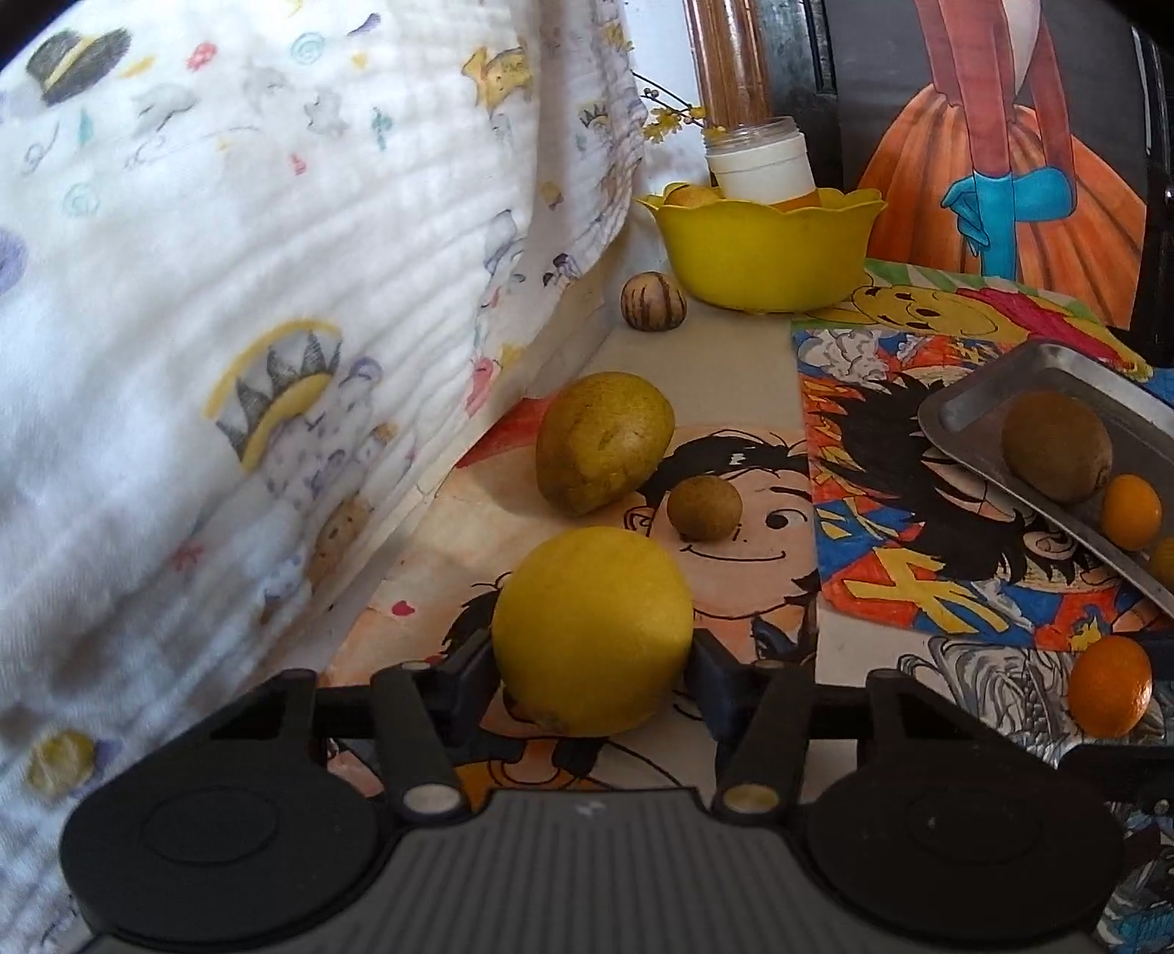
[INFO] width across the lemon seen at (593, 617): 5 centimetres.
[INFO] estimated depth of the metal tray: 25 centimetres.
